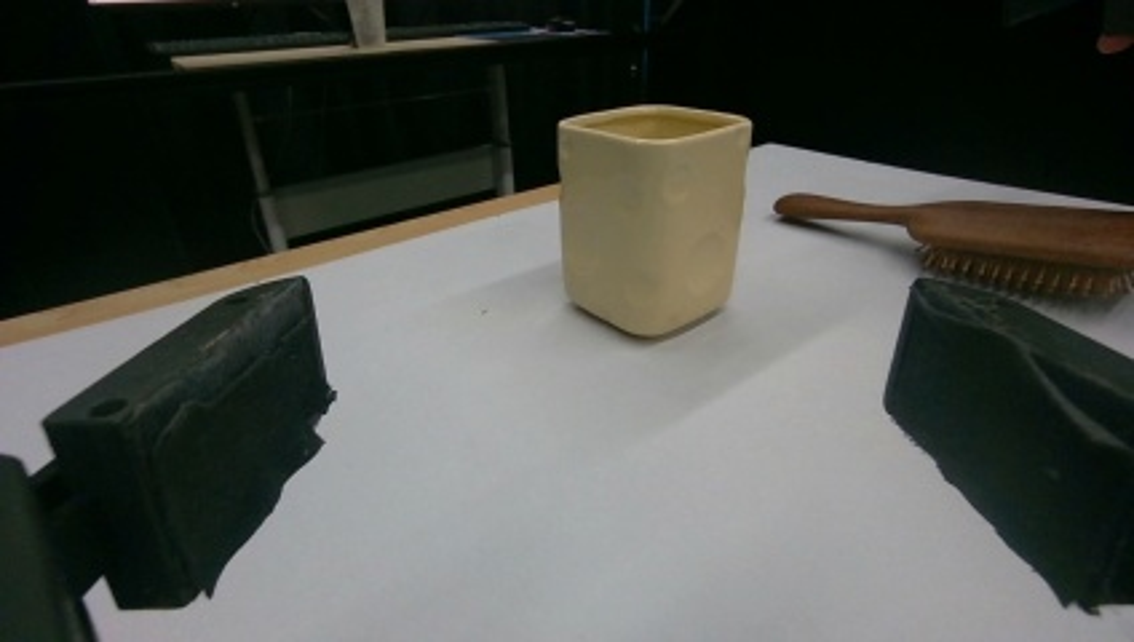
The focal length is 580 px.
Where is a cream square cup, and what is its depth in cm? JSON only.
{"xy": [651, 156], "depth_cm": 26.9}
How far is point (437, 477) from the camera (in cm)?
23.8
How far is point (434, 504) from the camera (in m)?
0.23
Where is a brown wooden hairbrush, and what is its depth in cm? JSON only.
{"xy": [1014, 247], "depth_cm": 34.4}
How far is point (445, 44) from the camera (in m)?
1.15
